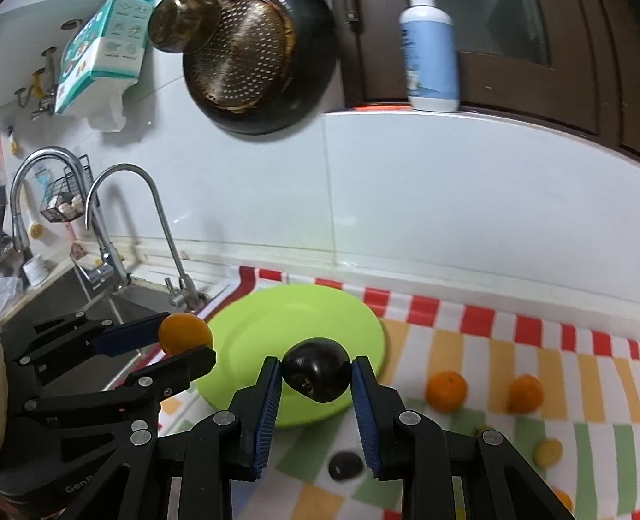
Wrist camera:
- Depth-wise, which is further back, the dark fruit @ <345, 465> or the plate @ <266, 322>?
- The plate
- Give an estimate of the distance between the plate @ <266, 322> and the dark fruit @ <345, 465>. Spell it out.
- Twenty-two centimetres
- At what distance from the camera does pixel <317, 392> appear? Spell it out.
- Eleven centimetres
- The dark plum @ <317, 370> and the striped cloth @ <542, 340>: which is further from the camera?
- The striped cloth
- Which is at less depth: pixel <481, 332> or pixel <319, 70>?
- Pixel <319, 70>
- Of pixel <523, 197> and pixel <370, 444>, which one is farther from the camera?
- Pixel <523, 197>
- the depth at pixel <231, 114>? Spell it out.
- Thirty-one centimetres
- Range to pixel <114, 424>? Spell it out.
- Seven centimetres
